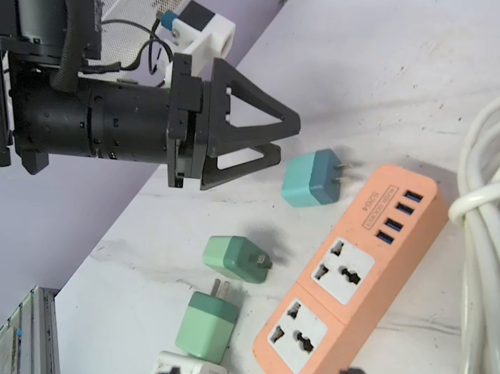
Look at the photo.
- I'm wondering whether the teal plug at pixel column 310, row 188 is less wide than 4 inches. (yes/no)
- yes
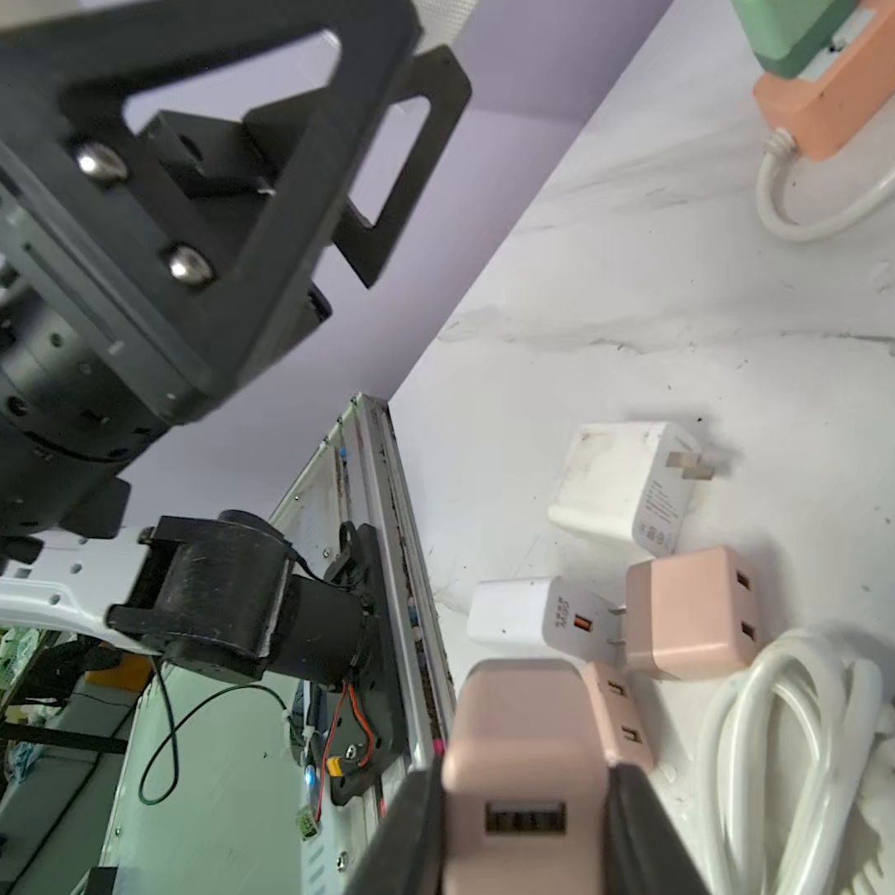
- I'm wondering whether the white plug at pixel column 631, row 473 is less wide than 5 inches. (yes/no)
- yes
